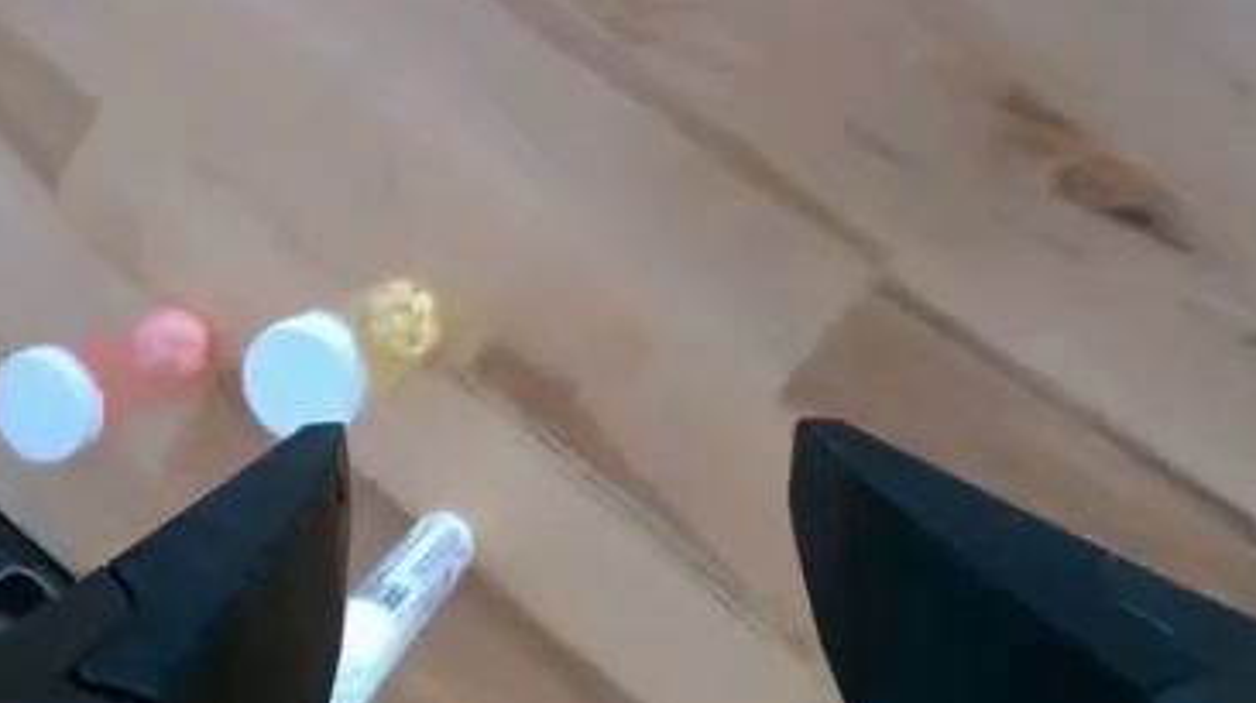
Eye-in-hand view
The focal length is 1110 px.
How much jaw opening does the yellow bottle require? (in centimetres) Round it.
2
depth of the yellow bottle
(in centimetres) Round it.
23
